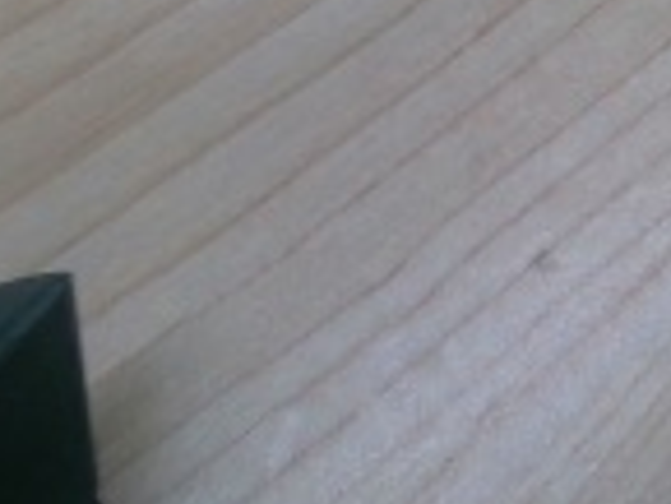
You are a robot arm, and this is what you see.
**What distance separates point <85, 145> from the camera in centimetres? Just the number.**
11.9

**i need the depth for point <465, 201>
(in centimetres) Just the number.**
11.3

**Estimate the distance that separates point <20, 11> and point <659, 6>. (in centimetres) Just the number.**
8.0

